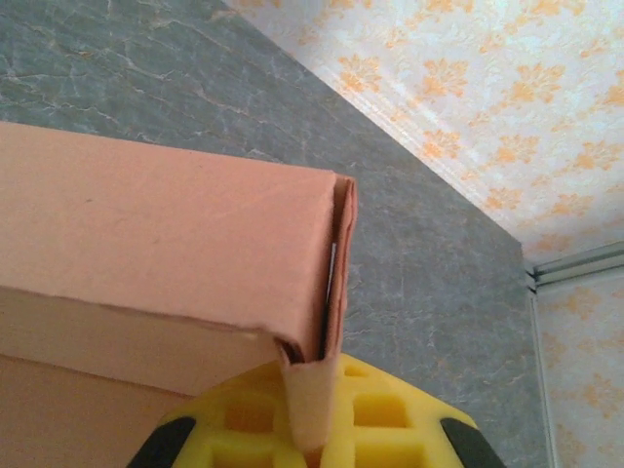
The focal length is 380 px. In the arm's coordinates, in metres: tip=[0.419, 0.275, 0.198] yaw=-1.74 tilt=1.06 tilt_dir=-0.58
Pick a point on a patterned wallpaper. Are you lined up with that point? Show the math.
Patterned wallpaper: at (501, 92)
Spot straight below the gripper: (144, 404)
Error right in the picture ~ 0.288 m
Error up in the picture ~ 0.318 m
Picture right, in the arm's axes = (cos(yaw), sin(yaw)) = (cos(-1.74), sin(-1.74)) = (-0.168, -0.986)
Picture up, in the arm's axes = (-sin(yaw), cos(yaw)) = (0.986, -0.168)
Move = error right * picture right + error up * picture up = 0.288 * (-0.168, -0.986) + 0.318 * (0.986, -0.168) = (0.265, -0.337) m
Target = tip + move = (0.419, 0.275) + (0.265, -0.337) = (0.684, -0.062) m
Distance to move = sqrt(0.265**2 + (-0.337)**2) = 0.429 m
Lined up (within 0.02 m)? 0.429 >= 0.02, so no
